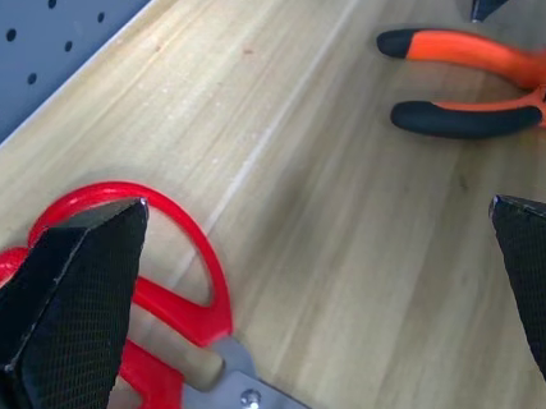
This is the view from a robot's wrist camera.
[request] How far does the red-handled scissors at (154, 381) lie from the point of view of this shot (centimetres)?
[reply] 16.0
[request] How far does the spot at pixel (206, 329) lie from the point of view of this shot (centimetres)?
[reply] 17.2
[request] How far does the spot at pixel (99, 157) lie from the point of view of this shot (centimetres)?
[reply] 20.5
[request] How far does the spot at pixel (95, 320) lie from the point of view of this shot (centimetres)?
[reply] 7.7
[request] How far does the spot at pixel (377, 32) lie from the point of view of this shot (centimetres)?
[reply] 25.5
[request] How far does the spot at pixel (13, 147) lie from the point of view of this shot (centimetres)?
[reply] 20.3
